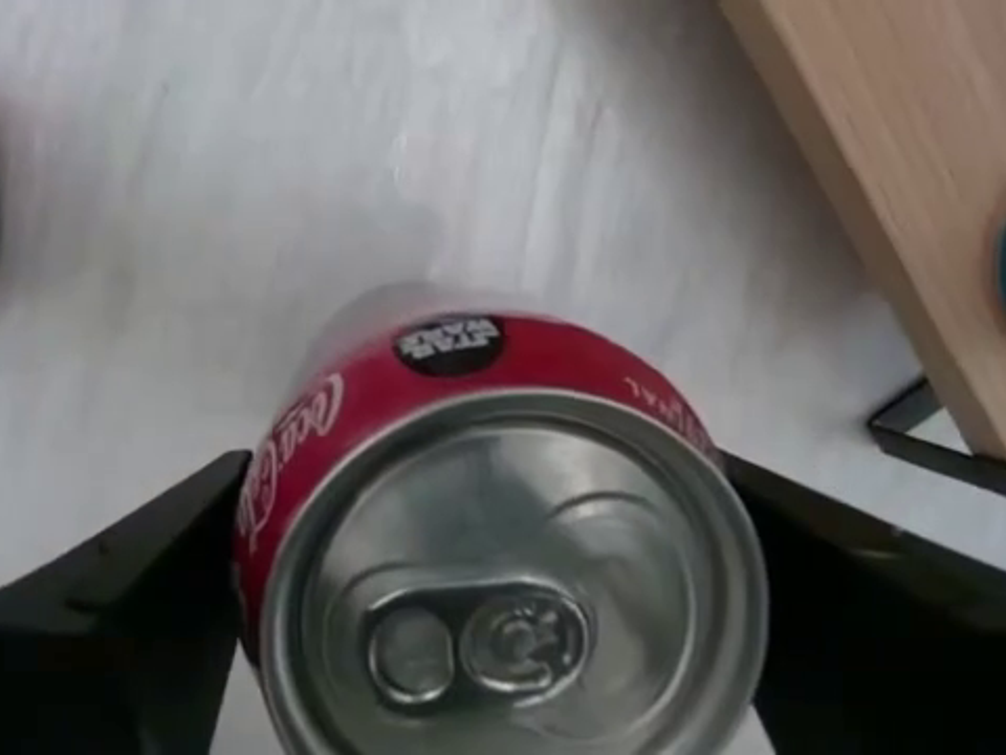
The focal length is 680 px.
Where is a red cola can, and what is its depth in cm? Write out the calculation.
Position in the image: (499, 567)
Opposite edges: (235, 531), (755, 531)
Size in the image = 755 - 235 = 520 px
True size ≈ 5.9 cm
Depth = focal length × true size / size in the image = 680 × 5.9 / 520 = 7.7 cm
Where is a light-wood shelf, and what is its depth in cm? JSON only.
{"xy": [908, 189], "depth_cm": 14.8}
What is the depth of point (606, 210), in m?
0.187
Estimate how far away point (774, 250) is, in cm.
19.2
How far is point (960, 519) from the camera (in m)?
0.213
